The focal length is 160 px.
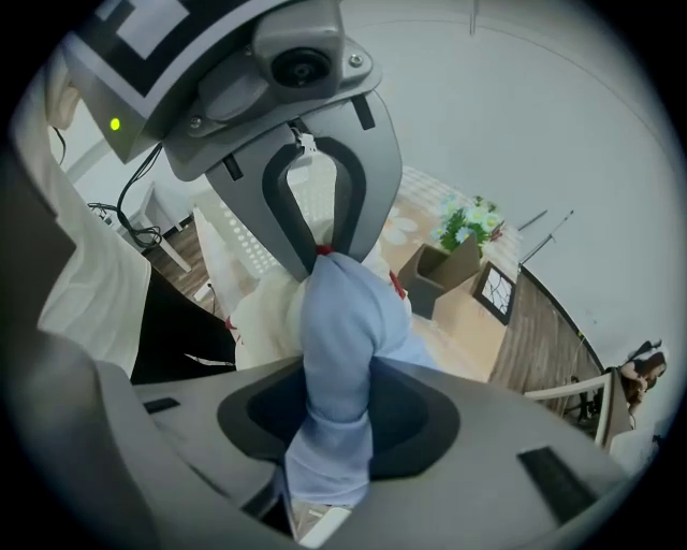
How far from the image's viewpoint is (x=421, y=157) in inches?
25.86

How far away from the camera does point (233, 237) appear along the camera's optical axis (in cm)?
22.1

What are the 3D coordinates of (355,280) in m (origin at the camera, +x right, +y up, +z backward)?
(0.008, -0.004, -0.084)

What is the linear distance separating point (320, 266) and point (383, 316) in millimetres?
47

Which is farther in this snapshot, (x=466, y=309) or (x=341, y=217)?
(x=466, y=309)

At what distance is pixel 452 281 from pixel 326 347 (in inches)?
7.62

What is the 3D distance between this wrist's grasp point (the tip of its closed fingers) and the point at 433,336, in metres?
0.235

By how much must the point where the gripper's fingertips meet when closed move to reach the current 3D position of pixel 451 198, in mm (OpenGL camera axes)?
(201, 185, -132)

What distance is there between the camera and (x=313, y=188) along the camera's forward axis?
0.244m

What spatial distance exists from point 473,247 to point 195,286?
1.706 metres

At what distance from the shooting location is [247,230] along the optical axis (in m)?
0.226

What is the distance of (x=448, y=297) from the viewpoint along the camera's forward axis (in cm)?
30.1

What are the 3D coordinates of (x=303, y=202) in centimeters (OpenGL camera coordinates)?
(-6.3, 11.7, -25.3)

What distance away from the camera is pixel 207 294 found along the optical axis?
41.86 inches

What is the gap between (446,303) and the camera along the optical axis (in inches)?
11.53

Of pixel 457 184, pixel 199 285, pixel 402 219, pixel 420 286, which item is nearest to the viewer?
pixel 420 286

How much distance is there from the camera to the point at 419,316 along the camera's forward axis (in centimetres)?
27.7

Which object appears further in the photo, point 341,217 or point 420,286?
point 420,286

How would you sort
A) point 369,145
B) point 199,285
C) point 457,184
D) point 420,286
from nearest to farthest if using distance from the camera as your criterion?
point 369,145, point 420,286, point 457,184, point 199,285

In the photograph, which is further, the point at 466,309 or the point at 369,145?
the point at 466,309

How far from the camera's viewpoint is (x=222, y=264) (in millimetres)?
333

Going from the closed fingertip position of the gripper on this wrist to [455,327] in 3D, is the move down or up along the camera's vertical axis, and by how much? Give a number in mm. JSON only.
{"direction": "down", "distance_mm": 51}

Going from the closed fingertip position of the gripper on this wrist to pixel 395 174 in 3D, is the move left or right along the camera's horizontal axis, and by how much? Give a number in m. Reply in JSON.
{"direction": "right", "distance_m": 0.035}

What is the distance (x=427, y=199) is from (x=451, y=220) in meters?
0.373

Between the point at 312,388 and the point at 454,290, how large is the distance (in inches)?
13.73

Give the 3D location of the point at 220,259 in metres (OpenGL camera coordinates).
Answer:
(-0.295, 0.033, -0.342)

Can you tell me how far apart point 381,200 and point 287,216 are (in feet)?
0.172
